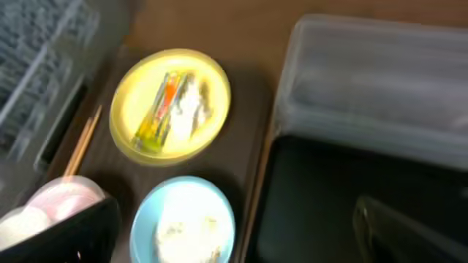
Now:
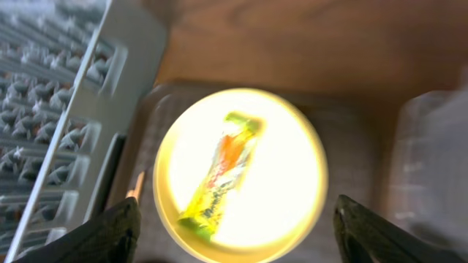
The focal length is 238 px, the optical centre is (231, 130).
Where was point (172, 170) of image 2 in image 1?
[127, 106]
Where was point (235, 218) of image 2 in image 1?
[172, 136]
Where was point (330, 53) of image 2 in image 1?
[242, 35]
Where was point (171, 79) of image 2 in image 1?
[131, 48]
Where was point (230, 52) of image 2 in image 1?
[177, 32]
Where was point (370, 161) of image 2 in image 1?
[261, 97]
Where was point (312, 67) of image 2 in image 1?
[230, 43]
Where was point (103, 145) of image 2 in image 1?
[73, 84]
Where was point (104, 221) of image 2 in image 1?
on the gripper
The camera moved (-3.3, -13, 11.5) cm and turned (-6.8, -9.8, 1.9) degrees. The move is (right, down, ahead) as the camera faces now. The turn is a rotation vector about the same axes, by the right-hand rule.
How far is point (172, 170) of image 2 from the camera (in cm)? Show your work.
Match in image 1: (127, 106)
Lens distortion: small
With the camera's turn undone = (127, 106) rotated by (6.8, 9.8, -1.9) degrees = (170, 82)
Parallax in y = 82 - 170 = -88 px
Pixels from centre = 82 - 130 = -48 px
Depth = (focal length · move down - pixels from centre · move ahead) / parallax = (238 · (-13) - (-48) · 11.5) / (-88) = (-3094 - (-552)) / (-88) = -2542 / (-88) = 28.9 cm
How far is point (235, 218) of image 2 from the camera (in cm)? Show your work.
Match in image 1: (172, 136)
Lens distortion: small
With the camera's turn undone = (172, 136) rotated by (6.8, 9.8, -1.9) degrees = (214, 109)
Parallax in y = 109 - 218 = -109 px
Pixels from centre = 109 - 130 = -21 px
Depth = (focal length · move down - pixels from centre · move ahead) / parallax = (238 · (-13) - (-21) · 11.5) / (-109) = (-3094 - (-241.5)) / (-109) = -2852.5 / (-109) = 26.2 cm
